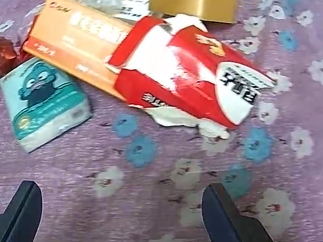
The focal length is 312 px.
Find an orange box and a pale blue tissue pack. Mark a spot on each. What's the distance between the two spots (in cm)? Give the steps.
Orange box: pixel (76, 45), depth ≈ 20.5 cm
Pale blue tissue pack: pixel (46, 105), depth ≈ 20.3 cm
Difference in the image plane ≈ 4.5 cm
Depth difference = 20.5 - 20.3 = 0.2 cm
Distance = √(difference in the image plane² + depth difference²) = √(4.5² + 0.2²) = 4.5 cm
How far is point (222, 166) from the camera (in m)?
0.17
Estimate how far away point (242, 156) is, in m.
0.17
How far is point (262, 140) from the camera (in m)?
0.17
